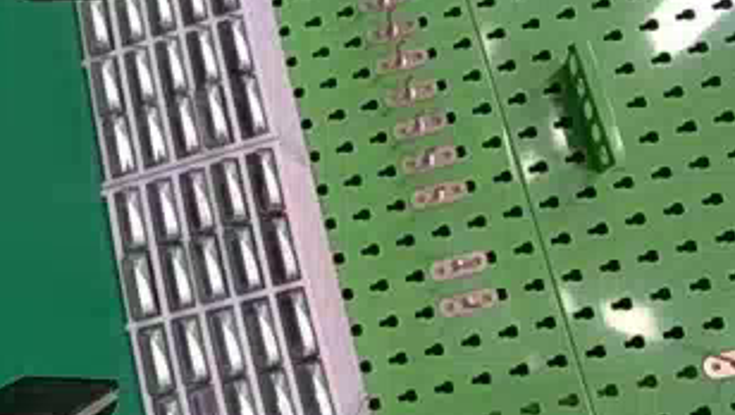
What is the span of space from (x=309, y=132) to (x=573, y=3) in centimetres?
41.6

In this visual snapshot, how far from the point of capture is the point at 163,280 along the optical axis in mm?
589

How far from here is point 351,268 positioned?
717 mm

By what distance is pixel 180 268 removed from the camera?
1.927ft

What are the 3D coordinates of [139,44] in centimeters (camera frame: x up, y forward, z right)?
(20.2, 62.6, -28.1)

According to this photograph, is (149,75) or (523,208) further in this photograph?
(523,208)

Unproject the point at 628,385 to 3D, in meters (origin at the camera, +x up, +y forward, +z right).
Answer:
(-0.225, 0.654, 0.330)

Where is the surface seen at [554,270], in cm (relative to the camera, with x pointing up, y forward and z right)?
(-8.3, 67.9, 24.6)

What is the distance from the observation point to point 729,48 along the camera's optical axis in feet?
2.21

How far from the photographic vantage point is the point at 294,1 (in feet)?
2.52

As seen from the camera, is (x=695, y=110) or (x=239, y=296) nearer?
(x=239, y=296)

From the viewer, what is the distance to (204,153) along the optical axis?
598 mm

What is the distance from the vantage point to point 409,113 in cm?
72.6

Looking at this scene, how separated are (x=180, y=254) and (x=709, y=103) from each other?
0.70 metres

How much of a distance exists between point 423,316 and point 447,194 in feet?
0.56

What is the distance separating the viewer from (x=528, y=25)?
0.72 meters

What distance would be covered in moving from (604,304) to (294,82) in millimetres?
525

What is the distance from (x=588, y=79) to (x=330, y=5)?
382mm

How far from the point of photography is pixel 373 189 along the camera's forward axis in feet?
2.37

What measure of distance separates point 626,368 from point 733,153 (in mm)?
314
